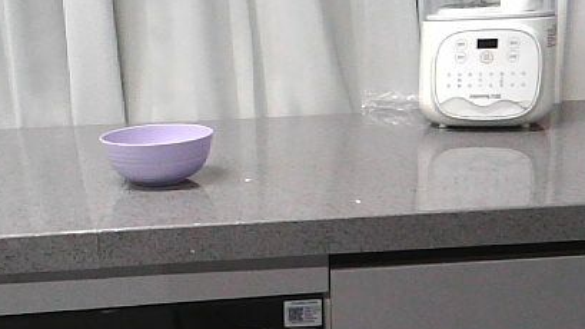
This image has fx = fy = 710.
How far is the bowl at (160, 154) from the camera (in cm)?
79.4
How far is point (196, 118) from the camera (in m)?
1.29
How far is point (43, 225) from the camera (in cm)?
70.0
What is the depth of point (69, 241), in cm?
67.5
